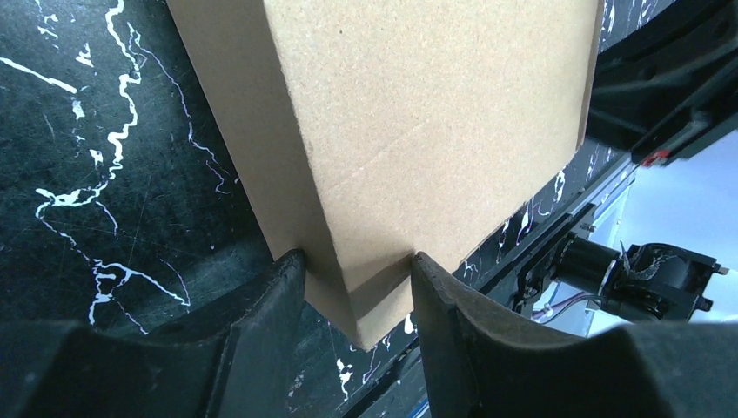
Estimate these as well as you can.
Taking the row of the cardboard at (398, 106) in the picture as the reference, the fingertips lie below it.
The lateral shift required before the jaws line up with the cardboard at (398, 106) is 1.4 centimetres to the right.
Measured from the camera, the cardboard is 11.7 centimetres away.
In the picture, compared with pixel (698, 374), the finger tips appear higher.
